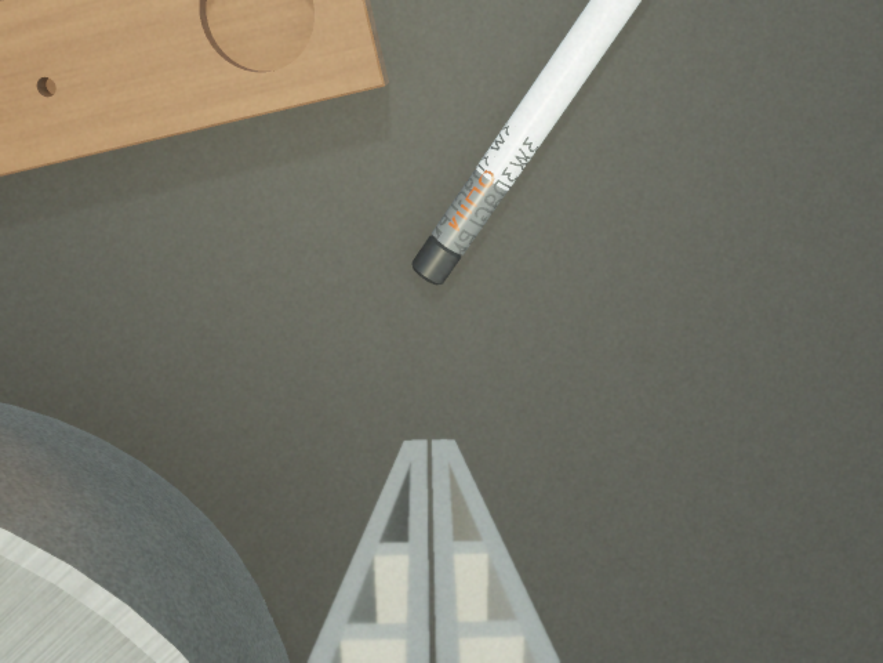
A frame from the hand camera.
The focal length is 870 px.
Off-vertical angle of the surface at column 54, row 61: 90 deg
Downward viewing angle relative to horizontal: 71 deg
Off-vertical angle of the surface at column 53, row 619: 90 deg
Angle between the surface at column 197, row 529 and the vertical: 16 deg
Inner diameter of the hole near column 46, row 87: 0.4 centimetres
